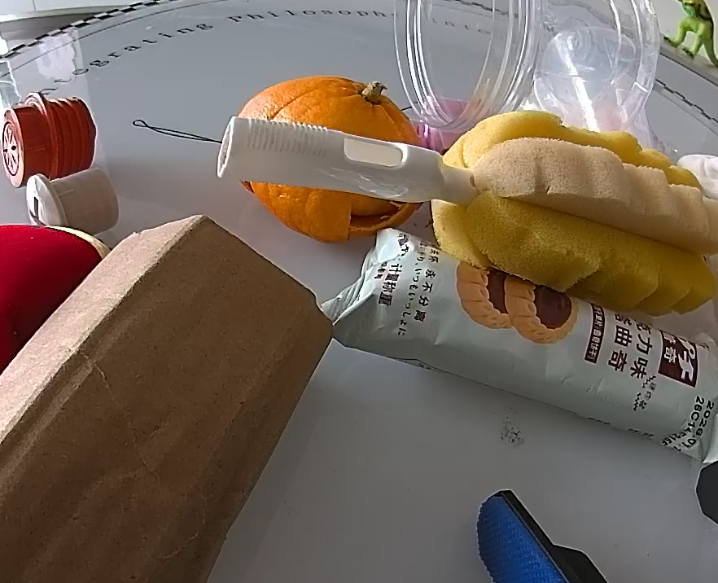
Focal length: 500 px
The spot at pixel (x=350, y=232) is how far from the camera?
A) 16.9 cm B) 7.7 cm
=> A
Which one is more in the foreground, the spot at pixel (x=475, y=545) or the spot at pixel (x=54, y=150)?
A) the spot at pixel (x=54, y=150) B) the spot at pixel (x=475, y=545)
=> B
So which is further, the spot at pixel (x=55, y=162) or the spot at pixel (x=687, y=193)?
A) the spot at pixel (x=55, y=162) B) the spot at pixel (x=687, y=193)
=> A
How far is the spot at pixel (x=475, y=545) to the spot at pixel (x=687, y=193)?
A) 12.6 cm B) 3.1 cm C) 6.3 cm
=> A
